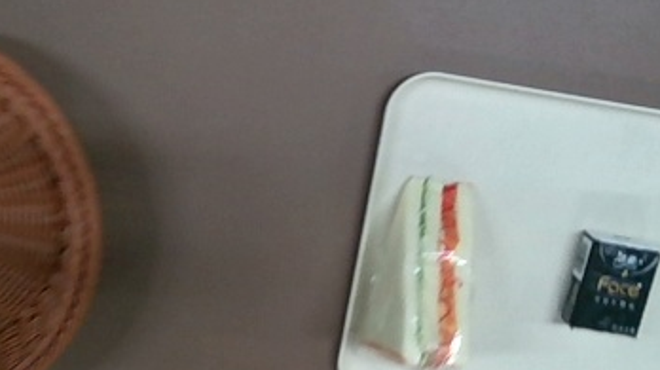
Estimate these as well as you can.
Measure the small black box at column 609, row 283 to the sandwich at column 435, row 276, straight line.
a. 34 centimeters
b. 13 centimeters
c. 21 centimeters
b.
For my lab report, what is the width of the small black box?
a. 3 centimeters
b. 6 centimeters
b.
